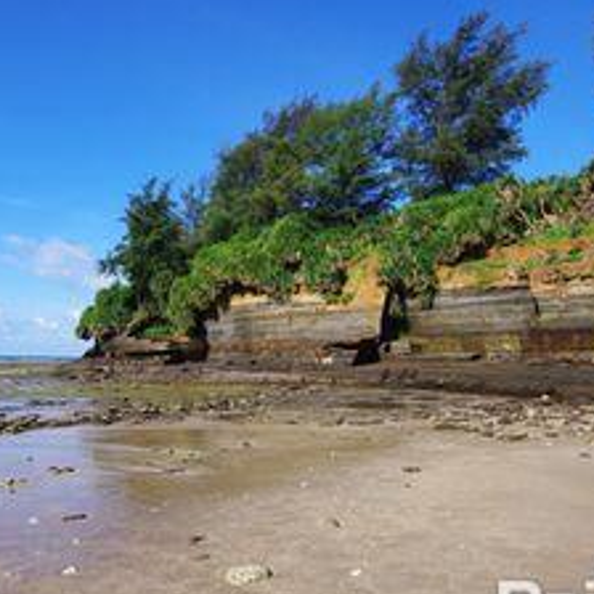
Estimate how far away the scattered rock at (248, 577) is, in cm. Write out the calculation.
Opposite edges: (223, 579), (274, 572)
True span ~ 27.2 cm
Span in pixels = sqrt((274 - 223)**2 + (579 - 572)**2) = 51 px
Focal length ~ 650 px
Depth = focal length * true span / span in pixels = 650 * 27.2 / 51 = 346.7 cm
